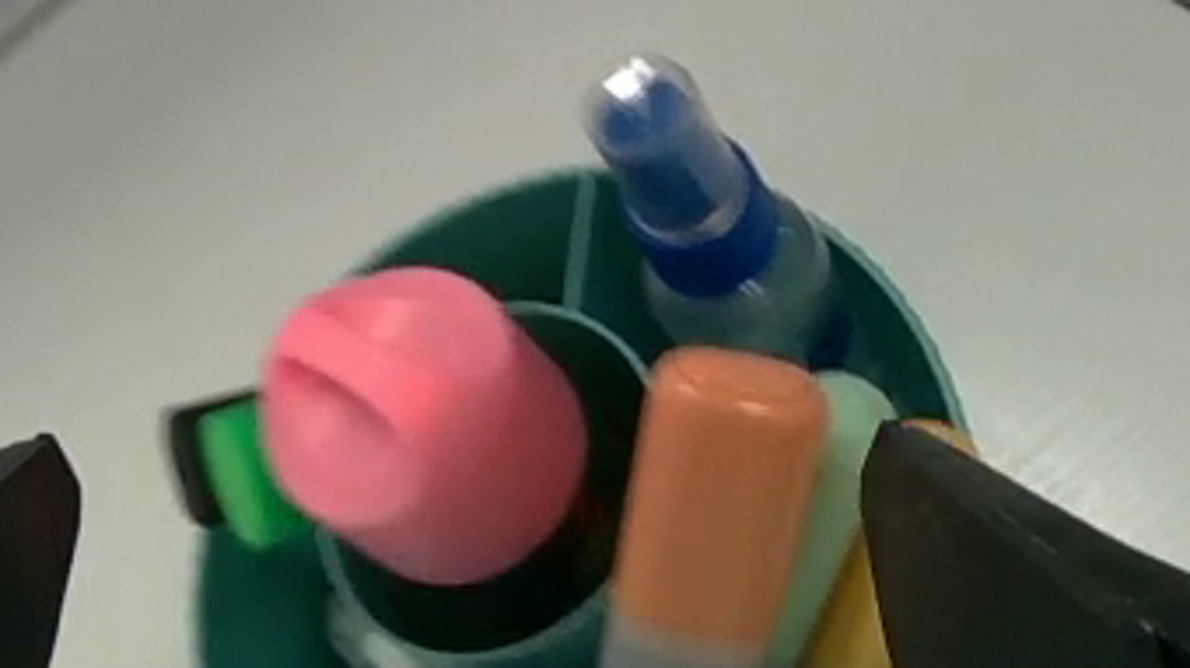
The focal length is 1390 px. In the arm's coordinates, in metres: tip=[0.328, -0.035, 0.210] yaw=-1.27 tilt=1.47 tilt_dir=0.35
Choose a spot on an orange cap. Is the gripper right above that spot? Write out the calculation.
Orange cap: at (729, 445)
Where the gripper would land: (683, 659)
Error right in the image ≈ 0.017 m
Error up in the image ≈ 0.021 m
Image right, in the arm's axes = (cos(yaw), sin(yaw)) = (cos(-1.27), sin(-1.27)) = (0.296, -0.955)
Image up, in the arm's axes = (-sin(yaw), cos(yaw)) = (0.955, 0.296)
Move = error right × image right + error up × image up = 0.017 × (0.296, -0.955) + 0.021 × (0.955, 0.296) = (0.025, -0.010) m
Goal = tip + move = (0.328, -0.035) + (0.025, -0.010) = (0.353, -0.045) m
Distance to move = √(0.025² + (-0.010)²) = 0.027 m
Lined up (within 0.02 m)? 0.027 ≥ 0.02, so no
